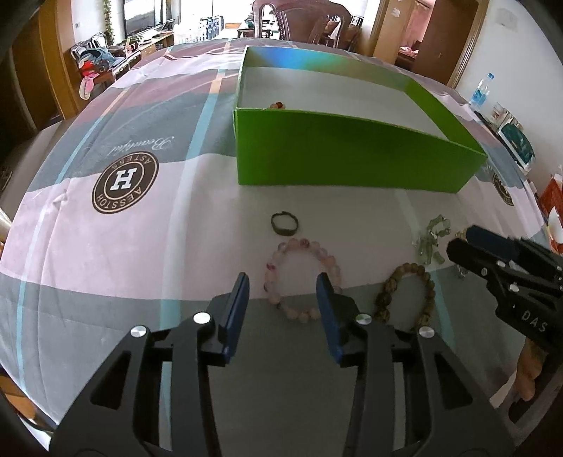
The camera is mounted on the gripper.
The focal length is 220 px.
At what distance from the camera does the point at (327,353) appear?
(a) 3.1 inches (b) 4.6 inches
b
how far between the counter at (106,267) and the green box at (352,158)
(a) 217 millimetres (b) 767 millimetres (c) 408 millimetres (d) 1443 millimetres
a
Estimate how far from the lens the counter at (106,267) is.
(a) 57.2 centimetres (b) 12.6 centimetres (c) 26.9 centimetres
b
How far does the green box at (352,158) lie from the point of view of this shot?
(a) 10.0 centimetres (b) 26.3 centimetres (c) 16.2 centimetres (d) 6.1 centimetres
c
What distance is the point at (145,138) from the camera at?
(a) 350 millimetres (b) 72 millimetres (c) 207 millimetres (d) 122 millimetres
c
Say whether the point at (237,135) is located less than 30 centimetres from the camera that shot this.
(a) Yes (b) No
a
